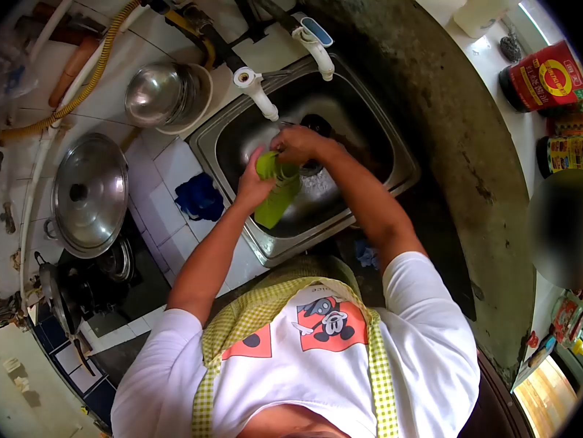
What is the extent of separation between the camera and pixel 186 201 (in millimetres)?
546

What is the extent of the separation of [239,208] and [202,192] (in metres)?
0.197

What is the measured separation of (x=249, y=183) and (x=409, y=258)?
1.034 feet

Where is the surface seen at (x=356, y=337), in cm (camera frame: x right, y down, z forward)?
(6.7, 11.9, 19.8)

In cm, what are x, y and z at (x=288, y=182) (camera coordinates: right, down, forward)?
(-0.8, -9.7, 58.7)

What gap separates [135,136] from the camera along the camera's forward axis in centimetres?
56.0

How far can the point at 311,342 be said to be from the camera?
207mm

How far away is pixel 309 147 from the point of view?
1.269 ft

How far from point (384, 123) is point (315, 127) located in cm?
18.6

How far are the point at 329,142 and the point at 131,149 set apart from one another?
636 mm

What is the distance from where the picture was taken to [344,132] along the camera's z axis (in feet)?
2.102

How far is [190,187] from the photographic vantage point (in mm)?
555

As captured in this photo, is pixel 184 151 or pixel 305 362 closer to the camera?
pixel 305 362

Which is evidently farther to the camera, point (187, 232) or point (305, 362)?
point (187, 232)

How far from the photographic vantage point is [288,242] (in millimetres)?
566

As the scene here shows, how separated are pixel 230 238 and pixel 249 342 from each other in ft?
0.713

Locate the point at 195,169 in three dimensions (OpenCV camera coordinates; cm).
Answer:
(-25.7, -13.4, 55.4)

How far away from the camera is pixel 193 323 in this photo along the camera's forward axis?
26.2cm

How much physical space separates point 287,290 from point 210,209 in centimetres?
36.0

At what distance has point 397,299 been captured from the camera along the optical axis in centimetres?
22.9
